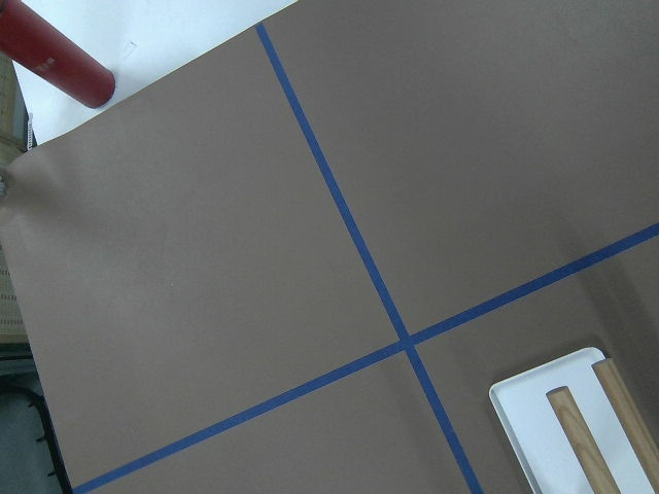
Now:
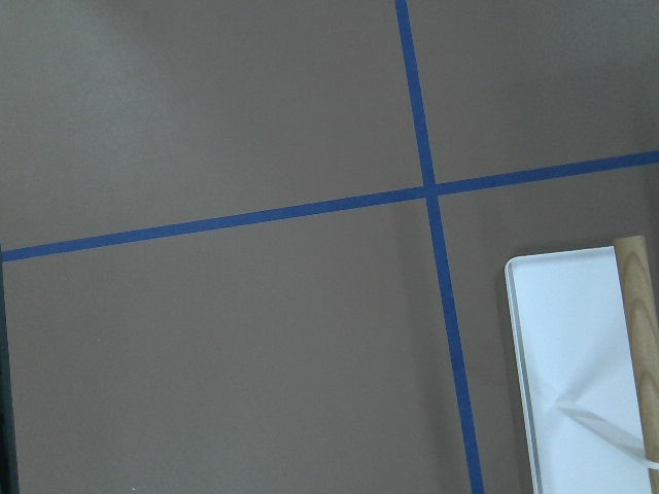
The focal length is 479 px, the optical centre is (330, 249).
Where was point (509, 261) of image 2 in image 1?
[491, 388]
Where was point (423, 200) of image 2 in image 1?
[403, 352]
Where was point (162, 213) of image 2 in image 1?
[193, 421]
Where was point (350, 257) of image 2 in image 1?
[358, 419]
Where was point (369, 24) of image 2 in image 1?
[316, 217]
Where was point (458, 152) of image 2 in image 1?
[420, 304]
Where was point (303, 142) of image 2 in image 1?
[291, 329]
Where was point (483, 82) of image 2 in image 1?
[422, 240]
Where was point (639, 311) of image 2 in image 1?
[584, 454]
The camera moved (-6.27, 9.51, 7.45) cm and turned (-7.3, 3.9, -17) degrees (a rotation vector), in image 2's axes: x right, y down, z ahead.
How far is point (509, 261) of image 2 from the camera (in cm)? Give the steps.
Same point in image 1: (491, 388)
Lens distortion: small
Without the rotation = (491, 388) rotated by (7.3, -3.9, 17) degrees = (415, 357)
Disparity in y = 357 - 261 = 96 px
Pixels from centre = 357 - 249 = 108 px
Depth = (focal length · move down - pixels from centre · move ahead) / disparity = (479 · 9.51 - 108 · 7.45) / 96 = (4555.29 - 804.6) / 96 = 3750.69 / 96 = 39.1 cm
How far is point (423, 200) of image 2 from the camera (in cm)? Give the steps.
Same point in image 1: (403, 352)
Lens distortion: small
Without the rotation = (403, 352) rotated by (7.3, -3.9, 17) degrees = (346, 301)
Disparity in y = 301 - 200 = 101 px
Pixels from centre = 301 - 249 = 52 px
Depth = (focal length · move down - pixels from centre · move ahead) / disparity = (479 · 9.51 - 52 · 7.45) / 101 = (4555.29 - 387.4) / 101 = 4167.89 / 101 = 41.3 cm
